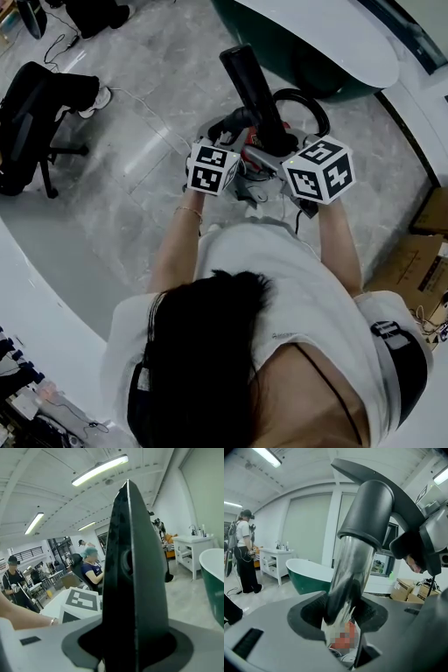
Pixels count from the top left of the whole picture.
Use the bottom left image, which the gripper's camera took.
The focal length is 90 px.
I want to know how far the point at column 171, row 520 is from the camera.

2.66 metres

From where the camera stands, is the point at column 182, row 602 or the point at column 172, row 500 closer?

The point at column 182, row 602

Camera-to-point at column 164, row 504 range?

2.85 metres

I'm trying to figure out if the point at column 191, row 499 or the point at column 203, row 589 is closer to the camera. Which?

The point at column 203, row 589

